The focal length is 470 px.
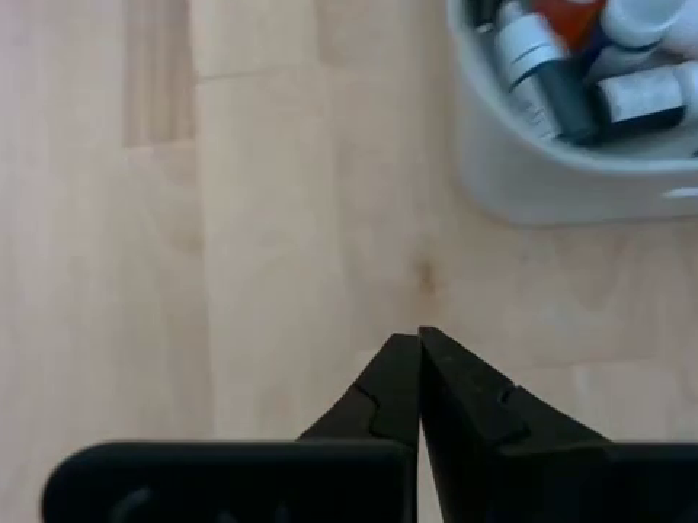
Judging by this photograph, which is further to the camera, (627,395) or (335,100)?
(335,100)

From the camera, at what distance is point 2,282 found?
0.168 m

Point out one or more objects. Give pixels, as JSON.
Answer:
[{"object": "bin", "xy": [559, 183]}]

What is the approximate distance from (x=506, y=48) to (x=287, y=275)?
98 mm

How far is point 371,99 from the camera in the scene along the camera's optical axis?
0.512 feet

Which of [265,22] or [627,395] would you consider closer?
[627,395]

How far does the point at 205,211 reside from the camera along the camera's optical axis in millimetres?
160

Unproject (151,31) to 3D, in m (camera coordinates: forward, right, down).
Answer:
(0.170, -0.070, -0.082)

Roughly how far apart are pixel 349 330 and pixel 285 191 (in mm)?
50

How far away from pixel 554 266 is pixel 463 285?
0.029 metres

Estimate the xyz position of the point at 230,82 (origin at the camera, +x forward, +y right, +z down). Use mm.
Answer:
(164, -41, -62)

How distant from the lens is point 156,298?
159 millimetres

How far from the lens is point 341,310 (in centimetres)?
15.0

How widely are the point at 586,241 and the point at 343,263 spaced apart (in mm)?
76

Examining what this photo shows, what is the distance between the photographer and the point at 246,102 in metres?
0.162

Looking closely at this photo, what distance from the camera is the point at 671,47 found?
136mm

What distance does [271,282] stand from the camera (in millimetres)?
154
